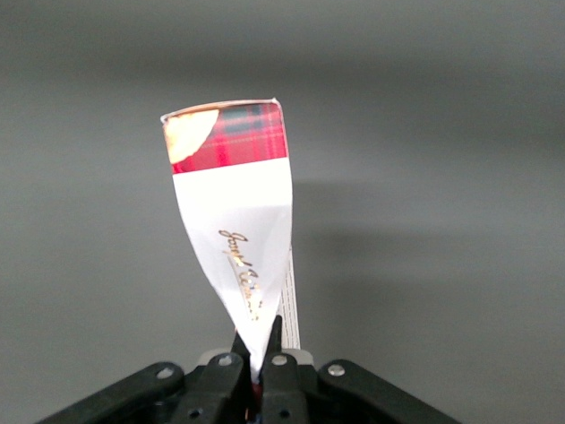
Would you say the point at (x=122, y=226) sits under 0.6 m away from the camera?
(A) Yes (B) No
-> (A) Yes
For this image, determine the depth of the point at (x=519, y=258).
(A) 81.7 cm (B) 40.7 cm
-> (B) 40.7 cm
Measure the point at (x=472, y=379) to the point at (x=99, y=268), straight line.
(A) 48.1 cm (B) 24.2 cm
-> (A) 48.1 cm
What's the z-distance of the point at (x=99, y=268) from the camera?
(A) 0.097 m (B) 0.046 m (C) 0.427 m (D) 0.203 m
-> (C) 0.427 m
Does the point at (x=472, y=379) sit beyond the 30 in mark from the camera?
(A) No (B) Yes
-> (A) No
